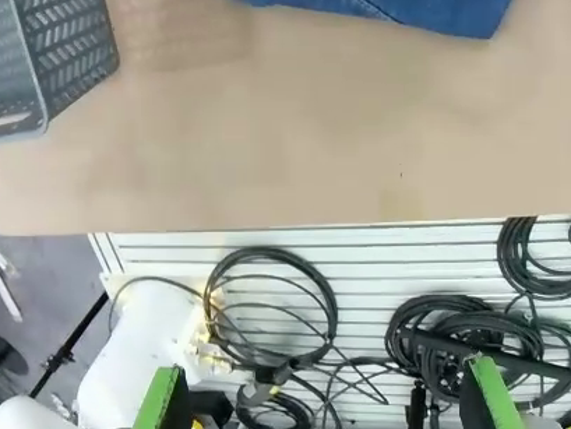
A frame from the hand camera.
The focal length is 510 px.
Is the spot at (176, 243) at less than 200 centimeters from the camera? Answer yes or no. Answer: Yes
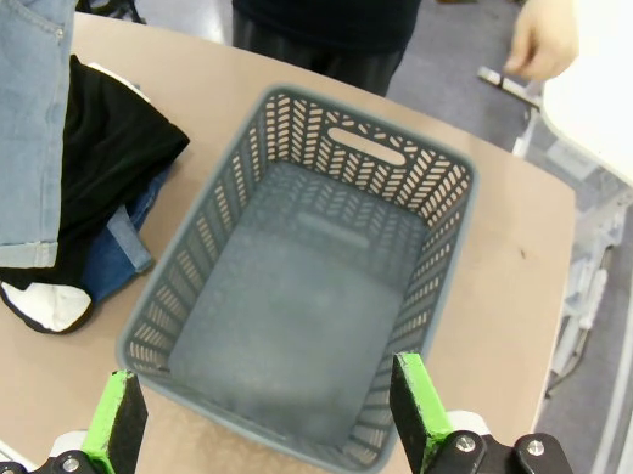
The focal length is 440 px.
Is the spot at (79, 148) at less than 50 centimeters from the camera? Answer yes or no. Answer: Yes
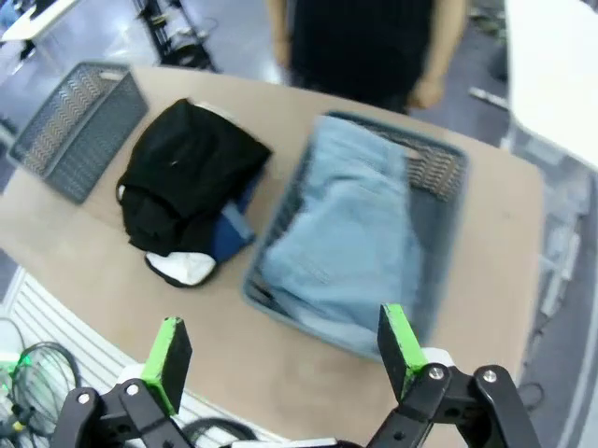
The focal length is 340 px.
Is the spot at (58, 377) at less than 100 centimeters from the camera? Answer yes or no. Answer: Yes
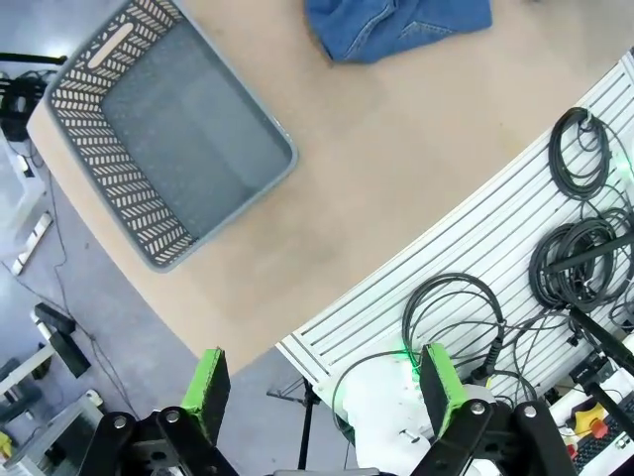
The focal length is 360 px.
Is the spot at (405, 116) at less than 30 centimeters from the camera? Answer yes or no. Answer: No
